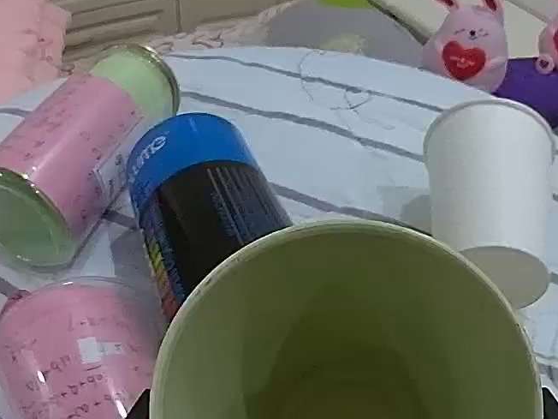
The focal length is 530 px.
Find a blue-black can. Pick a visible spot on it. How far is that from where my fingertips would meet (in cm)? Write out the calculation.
Where the fingertips would meet: at (341, 394), depth ≈ 13.1 cm
Blue-black can: at (199, 189), depth ≈ 20.2 cm
Forward = object depth − fingertip depth = 20.2 − 13.1 = 7.1 cm
Right of the fingertips ≈ -5.6 cm
Down from the fingertips ≈ -6.1 cm
Distance = √(forward² + right² + down²) = √(7.1² + (-5.6)² + (-6.1)²) = 10.9 cm
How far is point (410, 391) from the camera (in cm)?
14.8
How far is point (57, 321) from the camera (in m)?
0.152
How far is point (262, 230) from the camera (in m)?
0.192
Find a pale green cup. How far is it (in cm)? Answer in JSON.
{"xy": [347, 413], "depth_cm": 15.4}
